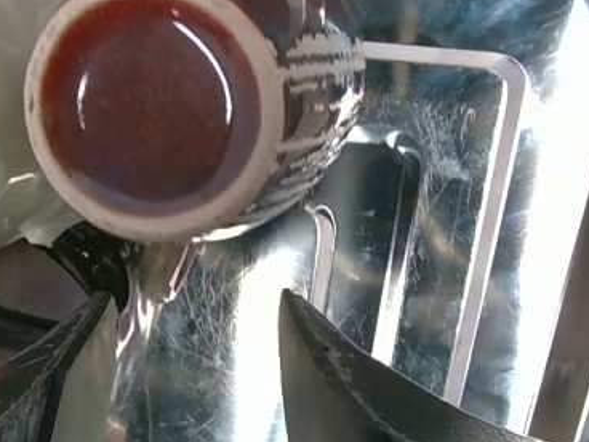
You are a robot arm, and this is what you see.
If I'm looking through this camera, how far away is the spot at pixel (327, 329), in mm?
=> 119 millimeters
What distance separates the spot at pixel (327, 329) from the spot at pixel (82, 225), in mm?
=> 87 millimeters
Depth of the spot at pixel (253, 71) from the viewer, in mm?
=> 90 millimeters
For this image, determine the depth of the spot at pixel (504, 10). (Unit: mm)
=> 167 millimeters
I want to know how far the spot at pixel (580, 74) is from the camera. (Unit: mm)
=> 169 millimeters
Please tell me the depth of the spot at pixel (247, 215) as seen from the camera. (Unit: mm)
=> 101 millimeters
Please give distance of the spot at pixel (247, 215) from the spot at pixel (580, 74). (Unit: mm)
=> 112 millimeters
